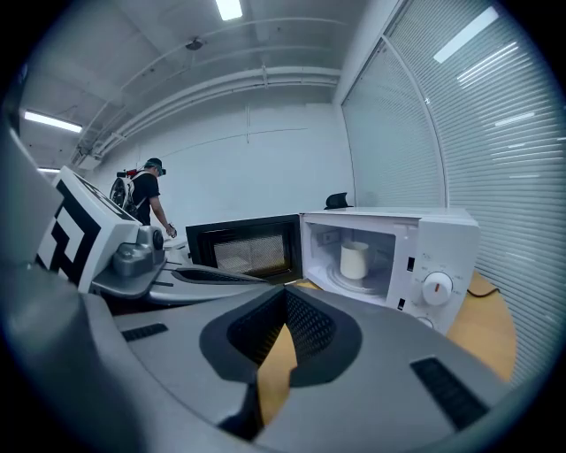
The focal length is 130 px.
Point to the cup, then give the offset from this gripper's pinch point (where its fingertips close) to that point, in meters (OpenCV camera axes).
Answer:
(355, 260), offset (0.209, 0.055, 0.244)

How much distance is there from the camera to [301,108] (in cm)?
177.8

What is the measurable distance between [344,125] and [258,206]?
171.1cm

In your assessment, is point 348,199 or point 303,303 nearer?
point 303,303

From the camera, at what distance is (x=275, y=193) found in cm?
189.0

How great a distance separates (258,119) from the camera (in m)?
1.792

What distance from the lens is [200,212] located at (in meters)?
1.888

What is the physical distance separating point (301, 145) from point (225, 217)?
155.7 centimetres

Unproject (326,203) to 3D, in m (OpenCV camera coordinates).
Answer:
(0.576, -0.274, 1.771)

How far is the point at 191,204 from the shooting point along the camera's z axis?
73.79 inches

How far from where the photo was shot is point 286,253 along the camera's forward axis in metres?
0.462

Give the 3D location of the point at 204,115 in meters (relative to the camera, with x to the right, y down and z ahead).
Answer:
(-1.385, -1.867, 1.737)

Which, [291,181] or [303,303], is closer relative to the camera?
[303,303]

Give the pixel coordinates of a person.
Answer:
[150, 200]

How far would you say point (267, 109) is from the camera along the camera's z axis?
1776 millimetres

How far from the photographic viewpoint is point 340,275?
1.311 feet

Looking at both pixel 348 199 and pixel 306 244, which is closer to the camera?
pixel 306 244

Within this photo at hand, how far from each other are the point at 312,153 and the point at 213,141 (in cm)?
158.1

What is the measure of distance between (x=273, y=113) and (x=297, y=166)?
1002 millimetres
